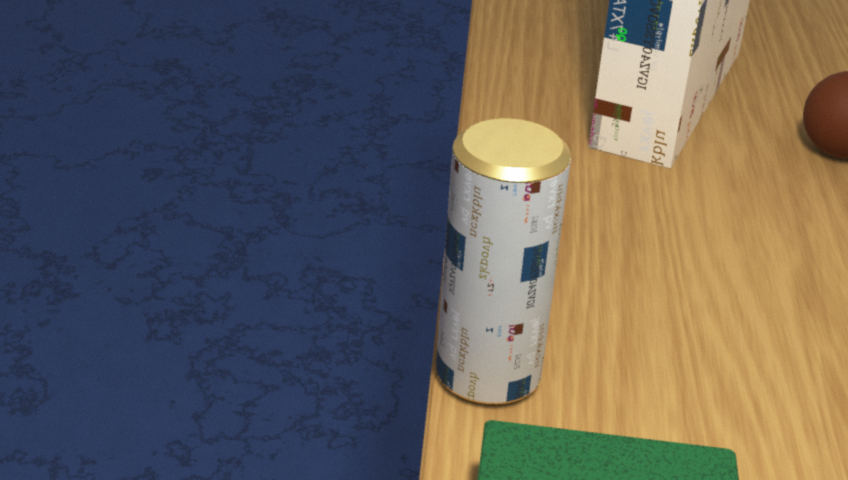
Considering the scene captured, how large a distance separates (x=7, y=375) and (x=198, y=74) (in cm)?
85.6

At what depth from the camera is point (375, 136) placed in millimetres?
2188

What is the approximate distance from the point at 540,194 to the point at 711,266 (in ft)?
0.709

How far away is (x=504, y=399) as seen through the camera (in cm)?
63.5

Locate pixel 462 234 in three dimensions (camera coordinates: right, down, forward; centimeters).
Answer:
(1.7, -0.2, 59.2)

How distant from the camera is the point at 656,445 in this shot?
0.566 metres

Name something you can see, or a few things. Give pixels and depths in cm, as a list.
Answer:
- can [500, 258]: 58.8 cm

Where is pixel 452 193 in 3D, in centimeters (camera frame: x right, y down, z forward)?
(1.3, -2.1, 59.2)

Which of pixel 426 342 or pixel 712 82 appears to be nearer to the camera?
pixel 712 82

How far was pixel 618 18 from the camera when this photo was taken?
0.807 metres

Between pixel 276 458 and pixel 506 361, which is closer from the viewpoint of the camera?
pixel 506 361

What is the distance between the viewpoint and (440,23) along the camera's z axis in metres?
2.581

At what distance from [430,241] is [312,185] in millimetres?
232

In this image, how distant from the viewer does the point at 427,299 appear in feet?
5.948

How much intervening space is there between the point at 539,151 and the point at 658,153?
0.280m

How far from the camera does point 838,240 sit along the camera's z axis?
2.572 feet

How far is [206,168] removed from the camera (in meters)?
2.072

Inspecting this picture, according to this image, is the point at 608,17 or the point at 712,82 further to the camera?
the point at 712,82
